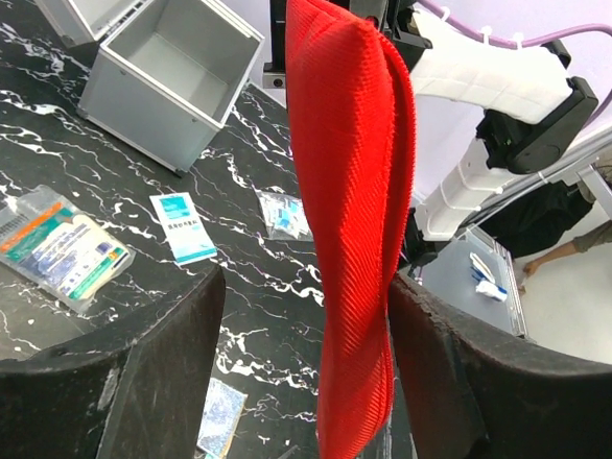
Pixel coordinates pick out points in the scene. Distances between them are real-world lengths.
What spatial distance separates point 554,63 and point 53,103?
0.58 m

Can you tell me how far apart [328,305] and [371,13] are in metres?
0.16

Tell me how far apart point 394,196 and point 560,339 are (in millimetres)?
2535

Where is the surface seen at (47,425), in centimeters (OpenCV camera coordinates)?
(-3.5, 2.7, 5.5)

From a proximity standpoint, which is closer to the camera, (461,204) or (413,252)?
(461,204)

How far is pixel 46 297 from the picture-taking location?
0.41 meters

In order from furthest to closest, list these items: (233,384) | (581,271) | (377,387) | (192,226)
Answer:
1. (581,271)
2. (192,226)
3. (233,384)
4. (377,387)

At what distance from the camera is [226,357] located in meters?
0.50

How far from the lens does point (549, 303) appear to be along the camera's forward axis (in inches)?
91.60

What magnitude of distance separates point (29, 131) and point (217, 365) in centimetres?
35.4

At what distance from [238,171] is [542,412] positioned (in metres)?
0.64

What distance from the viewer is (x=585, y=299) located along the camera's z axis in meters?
2.18

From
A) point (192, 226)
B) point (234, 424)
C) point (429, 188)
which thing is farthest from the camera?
point (429, 188)

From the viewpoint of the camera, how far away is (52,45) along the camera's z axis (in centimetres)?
54.9

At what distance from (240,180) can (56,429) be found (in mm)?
612

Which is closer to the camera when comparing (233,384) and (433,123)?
(233,384)

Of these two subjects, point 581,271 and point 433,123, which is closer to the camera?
point 433,123

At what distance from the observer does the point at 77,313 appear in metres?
0.42

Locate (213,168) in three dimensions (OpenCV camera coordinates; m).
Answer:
(-0.142, -0.094, 0.631)

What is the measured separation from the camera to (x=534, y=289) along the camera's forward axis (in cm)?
244.4

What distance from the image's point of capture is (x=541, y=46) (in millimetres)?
427

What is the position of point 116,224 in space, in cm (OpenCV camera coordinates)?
(-22.8, -0.6, 49.2)

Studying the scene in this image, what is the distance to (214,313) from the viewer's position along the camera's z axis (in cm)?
13.6
